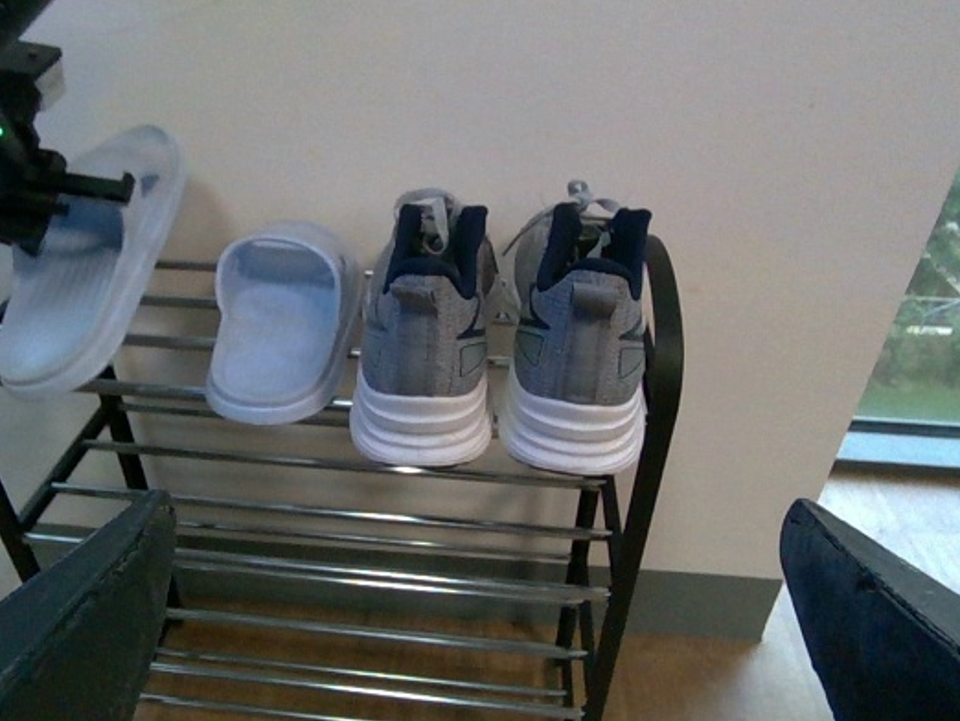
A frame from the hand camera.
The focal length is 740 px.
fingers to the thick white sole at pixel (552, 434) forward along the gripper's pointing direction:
243 mm
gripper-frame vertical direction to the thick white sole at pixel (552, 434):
down
